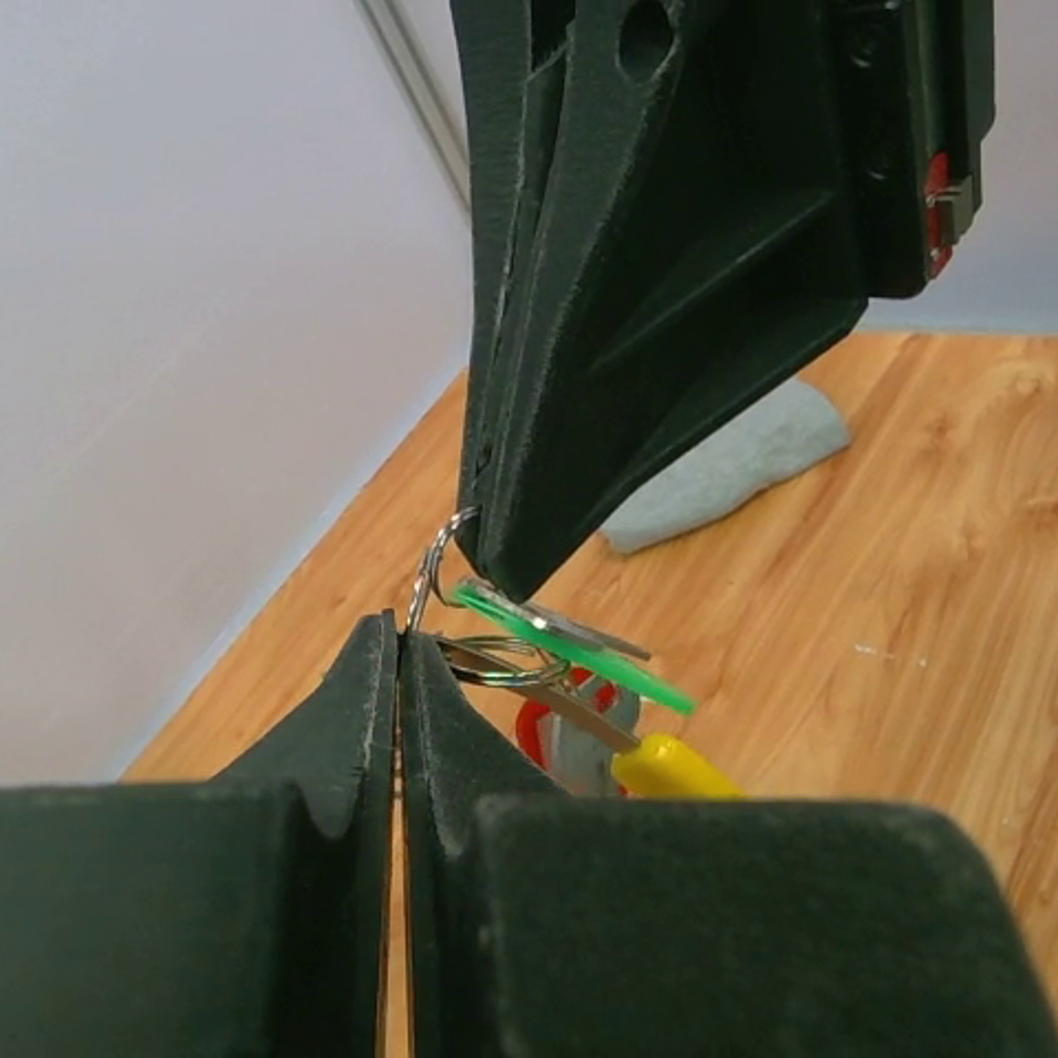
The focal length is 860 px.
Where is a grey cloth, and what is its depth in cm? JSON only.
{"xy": [790, 430], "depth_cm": 64.0}
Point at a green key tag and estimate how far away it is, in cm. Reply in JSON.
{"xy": [607, 671], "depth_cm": 15.2}
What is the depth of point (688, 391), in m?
0.147
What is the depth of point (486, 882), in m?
0.035
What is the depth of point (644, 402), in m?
0.141
